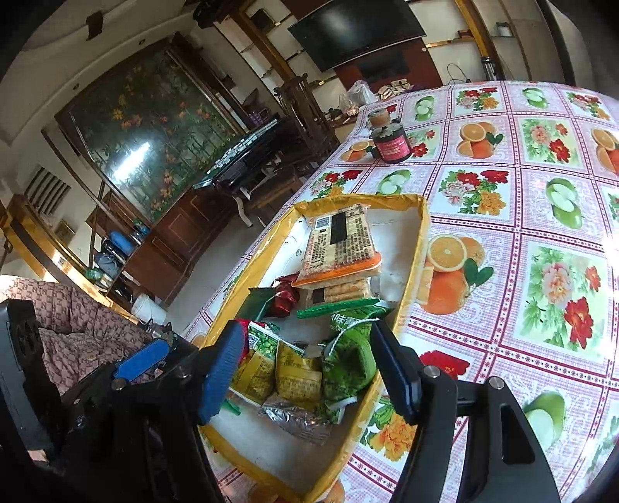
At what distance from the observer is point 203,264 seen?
2475 millimetres

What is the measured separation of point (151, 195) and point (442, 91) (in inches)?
115.20

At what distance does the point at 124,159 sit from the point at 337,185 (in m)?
2.901

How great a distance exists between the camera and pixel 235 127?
110.40 inches

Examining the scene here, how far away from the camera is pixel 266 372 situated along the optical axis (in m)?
0.173

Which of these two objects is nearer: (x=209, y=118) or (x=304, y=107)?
(x=304, y=107)

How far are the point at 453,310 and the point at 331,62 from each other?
260.9 cm

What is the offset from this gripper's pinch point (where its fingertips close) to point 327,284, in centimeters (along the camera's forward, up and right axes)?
(4.1, 2.0, 1.3)

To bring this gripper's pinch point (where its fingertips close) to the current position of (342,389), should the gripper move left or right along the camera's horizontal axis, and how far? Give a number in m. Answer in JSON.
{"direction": "right", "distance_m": 0.021}

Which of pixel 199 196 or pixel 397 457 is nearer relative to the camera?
pixel 397 457

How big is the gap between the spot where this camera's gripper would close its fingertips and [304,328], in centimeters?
9.2

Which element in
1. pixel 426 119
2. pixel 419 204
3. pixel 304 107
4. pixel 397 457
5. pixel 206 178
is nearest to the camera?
pixel 397 457

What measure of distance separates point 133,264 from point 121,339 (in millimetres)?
2378

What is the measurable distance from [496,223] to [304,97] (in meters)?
1.537

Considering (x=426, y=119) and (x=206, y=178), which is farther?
(x=206, y=178)

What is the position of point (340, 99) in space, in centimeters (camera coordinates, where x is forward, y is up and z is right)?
(196.5, 161.5, 33.2)

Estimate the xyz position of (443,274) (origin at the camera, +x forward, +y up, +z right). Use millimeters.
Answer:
(188, -11, 122)

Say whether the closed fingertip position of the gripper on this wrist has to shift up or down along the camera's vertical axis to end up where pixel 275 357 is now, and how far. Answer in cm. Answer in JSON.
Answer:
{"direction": "down", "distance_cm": 3.9}

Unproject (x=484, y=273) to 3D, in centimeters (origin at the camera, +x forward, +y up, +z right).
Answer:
(16.2, -1.0, 15.2)

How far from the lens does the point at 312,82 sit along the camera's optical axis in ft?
7.145

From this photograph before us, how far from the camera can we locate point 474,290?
0.526ft

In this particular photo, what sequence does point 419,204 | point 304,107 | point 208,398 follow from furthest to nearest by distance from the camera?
point 304,107 → point 419,204 → point 208,398

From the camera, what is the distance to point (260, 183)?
5.753ft

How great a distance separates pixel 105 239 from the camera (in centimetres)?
201.4

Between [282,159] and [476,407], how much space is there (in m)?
1.876

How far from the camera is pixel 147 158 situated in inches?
85.93

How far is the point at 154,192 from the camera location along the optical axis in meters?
2.321
